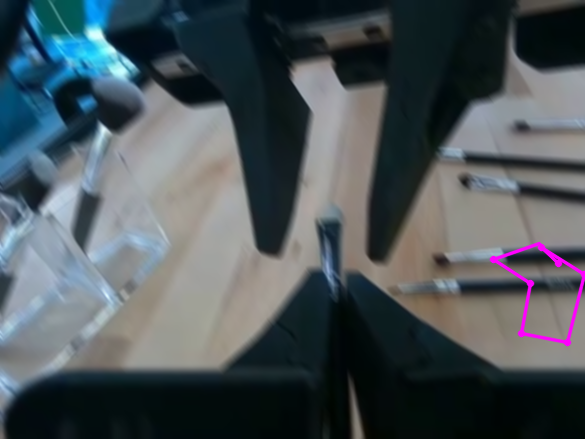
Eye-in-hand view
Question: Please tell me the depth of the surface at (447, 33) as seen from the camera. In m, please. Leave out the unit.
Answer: 0.104

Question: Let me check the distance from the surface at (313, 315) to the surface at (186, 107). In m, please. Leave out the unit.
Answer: 0.469

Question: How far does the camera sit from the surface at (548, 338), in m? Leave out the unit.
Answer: 0.177

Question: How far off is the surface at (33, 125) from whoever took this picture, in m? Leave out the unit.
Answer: 3.152

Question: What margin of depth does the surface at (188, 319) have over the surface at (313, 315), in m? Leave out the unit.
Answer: 0.156

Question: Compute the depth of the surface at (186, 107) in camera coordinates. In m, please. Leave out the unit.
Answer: 0.498

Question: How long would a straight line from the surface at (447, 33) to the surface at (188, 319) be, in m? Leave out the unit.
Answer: 0.198

